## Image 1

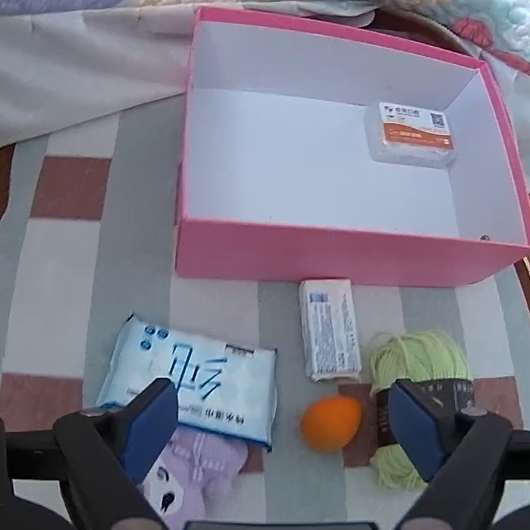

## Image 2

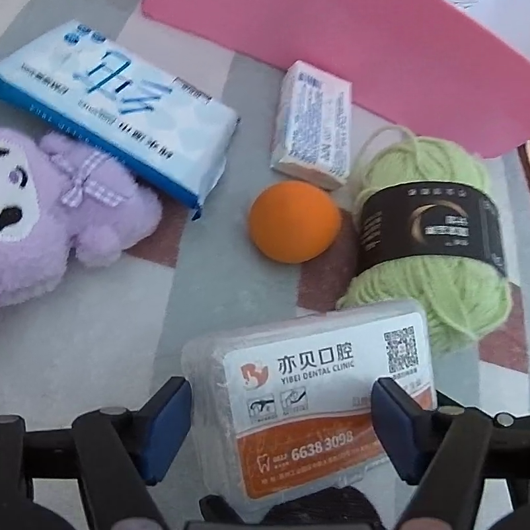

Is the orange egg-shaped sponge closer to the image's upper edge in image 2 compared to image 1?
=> yes
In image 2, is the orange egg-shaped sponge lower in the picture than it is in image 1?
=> no
